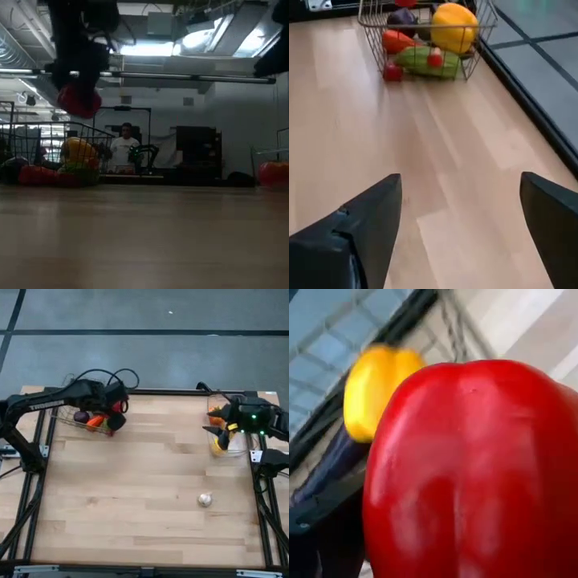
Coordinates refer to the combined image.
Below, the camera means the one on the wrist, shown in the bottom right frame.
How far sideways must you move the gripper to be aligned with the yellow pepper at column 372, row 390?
left 64 mm

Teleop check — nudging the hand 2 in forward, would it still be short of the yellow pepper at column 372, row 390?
yes

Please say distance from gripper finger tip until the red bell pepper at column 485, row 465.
approximately 48 mm

